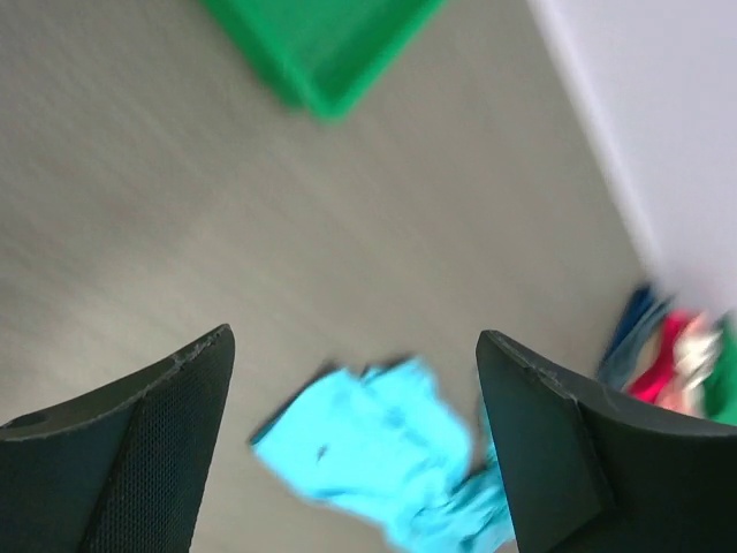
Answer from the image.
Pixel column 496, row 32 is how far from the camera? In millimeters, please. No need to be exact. 480 millimeters from the camera.
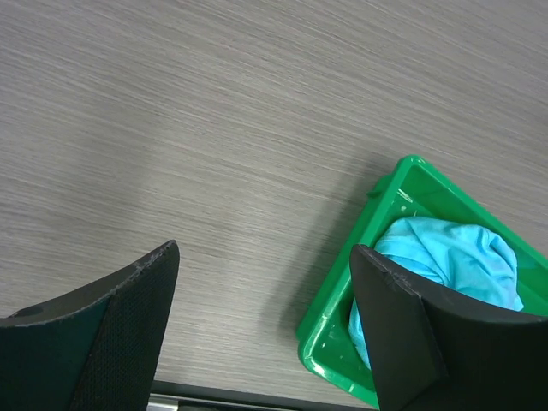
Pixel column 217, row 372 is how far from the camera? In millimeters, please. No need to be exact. 342 millimeters from the camera.
